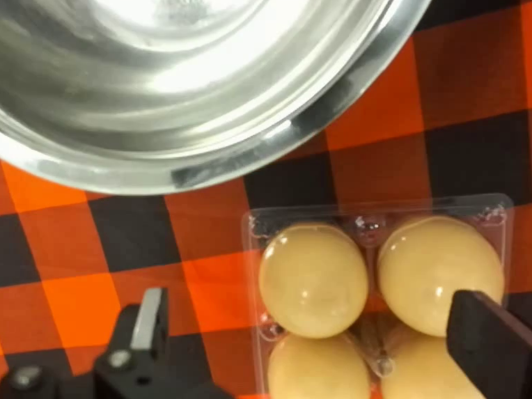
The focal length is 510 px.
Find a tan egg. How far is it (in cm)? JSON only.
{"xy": [313, 270], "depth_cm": 19.4}
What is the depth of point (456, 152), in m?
0.221
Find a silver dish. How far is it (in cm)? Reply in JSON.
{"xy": [140, 96], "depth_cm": 21.1}
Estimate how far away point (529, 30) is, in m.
0.203
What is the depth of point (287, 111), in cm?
16.1
